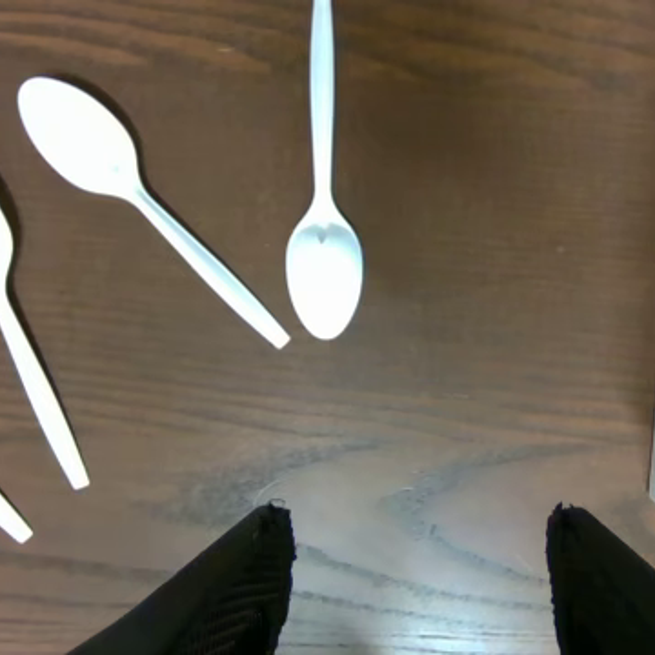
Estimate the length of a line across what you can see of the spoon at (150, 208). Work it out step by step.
True size: about 17.4 cm
Endpoints: (24, 82), (284, 342)
Size in pixels = sqrt((284 - 24)^2 + (342 - 82)^2) = 368 px
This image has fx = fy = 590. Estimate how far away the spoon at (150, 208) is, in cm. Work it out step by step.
Depth = focal length * true size / size in pixels = 590 * 17.4 / 368 = 27.9 cm
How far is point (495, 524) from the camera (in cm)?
30.0
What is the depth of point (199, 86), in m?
0.290
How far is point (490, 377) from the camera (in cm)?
29.9
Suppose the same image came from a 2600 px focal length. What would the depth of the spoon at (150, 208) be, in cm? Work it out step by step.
Depth = focal length * true size / size in pixels = 2600 * 17.4 / 368 = 122.9 cm
